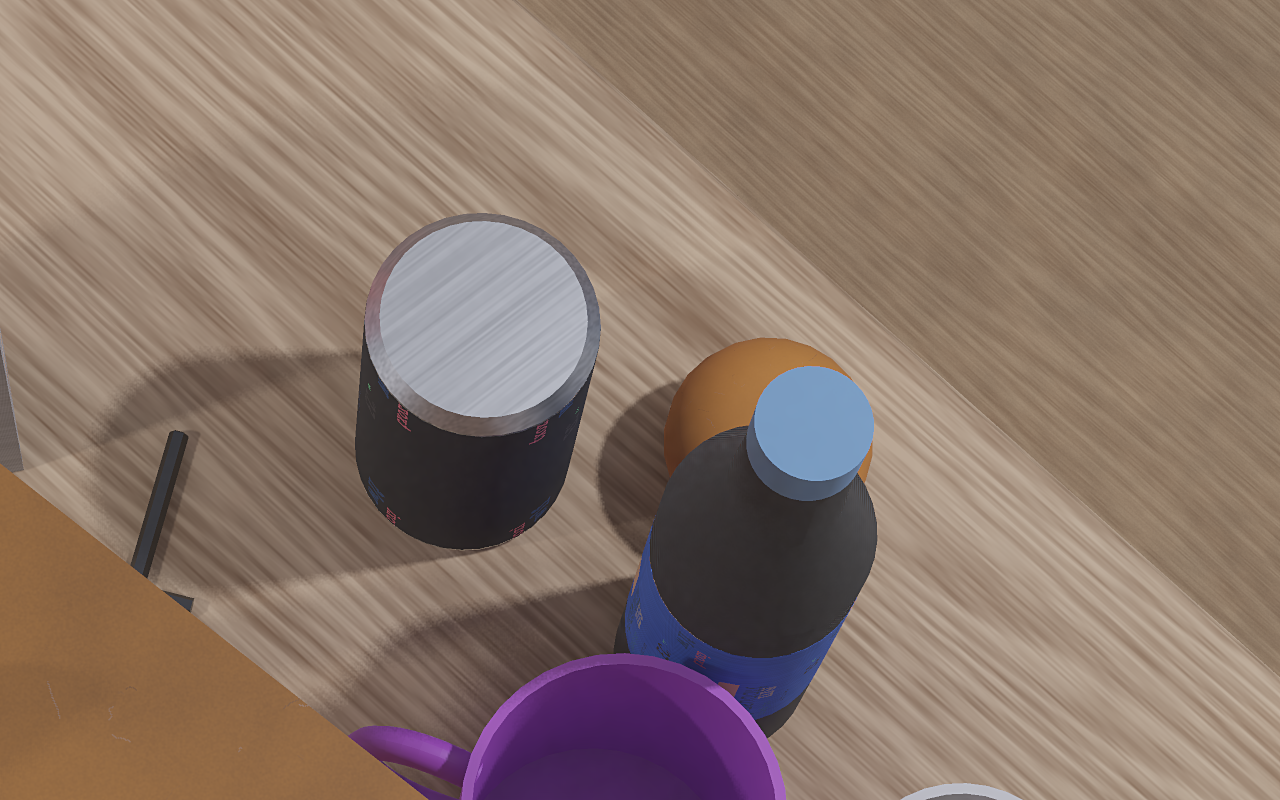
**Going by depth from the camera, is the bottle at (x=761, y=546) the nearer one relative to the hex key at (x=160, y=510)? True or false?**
true

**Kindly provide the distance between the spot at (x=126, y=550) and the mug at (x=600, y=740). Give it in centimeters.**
around 15.5 centimeters

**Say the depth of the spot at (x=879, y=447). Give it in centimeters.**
around 120.6 centimeters

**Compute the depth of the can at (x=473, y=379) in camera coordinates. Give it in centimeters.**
around 107.2 centimeters

